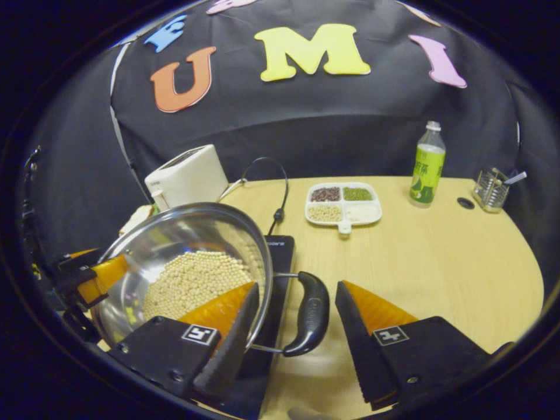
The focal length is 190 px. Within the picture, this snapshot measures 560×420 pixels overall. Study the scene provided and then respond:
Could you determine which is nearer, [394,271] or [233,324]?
[233,324]

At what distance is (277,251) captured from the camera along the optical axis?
255 mm

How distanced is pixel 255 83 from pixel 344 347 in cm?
74.3

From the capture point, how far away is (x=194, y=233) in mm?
274

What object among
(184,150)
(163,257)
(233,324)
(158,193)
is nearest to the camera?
(233,324)

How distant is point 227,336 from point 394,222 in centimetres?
36.8

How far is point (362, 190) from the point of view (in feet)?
1.403

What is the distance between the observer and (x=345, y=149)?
56.1 centimetres

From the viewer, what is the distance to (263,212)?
1.453 ft

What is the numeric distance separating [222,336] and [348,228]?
0.301 metres

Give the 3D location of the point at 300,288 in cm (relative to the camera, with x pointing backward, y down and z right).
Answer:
(-25.2, 13.1, 2.8)

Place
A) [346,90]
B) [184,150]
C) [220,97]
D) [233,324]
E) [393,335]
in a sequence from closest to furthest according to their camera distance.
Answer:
1. [393,335]
2. [233,324]
3. [346,90]
4. [220,97]
5. [184,150]

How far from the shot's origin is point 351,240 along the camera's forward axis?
1.049ft

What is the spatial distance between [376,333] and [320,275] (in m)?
0.220

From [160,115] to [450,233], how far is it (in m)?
1.019

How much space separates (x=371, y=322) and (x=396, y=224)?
310 mm

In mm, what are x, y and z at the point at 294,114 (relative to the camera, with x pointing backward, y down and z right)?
(-525, -346, 39)

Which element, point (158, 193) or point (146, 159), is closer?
point (158, 193)

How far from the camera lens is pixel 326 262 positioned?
29.2cm

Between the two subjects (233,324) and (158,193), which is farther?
(158,193)

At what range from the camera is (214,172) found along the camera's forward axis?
20.63 inches

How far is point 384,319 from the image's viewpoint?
0.248 feet

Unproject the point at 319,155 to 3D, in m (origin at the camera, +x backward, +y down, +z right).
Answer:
(-0.594, -0.209, 0.131)
